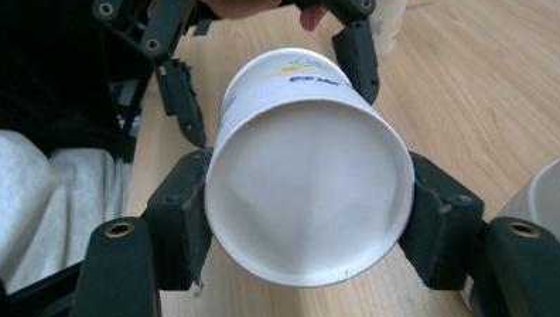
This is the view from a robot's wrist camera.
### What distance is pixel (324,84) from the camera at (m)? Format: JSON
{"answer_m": 0.077}

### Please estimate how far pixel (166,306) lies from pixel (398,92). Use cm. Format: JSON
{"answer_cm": 28.6}

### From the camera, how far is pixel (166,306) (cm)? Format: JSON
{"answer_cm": 21.7}

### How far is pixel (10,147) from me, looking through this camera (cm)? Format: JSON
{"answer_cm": 22.9}

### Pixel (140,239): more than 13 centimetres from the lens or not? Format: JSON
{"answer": false}

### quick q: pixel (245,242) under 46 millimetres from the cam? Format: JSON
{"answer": false}

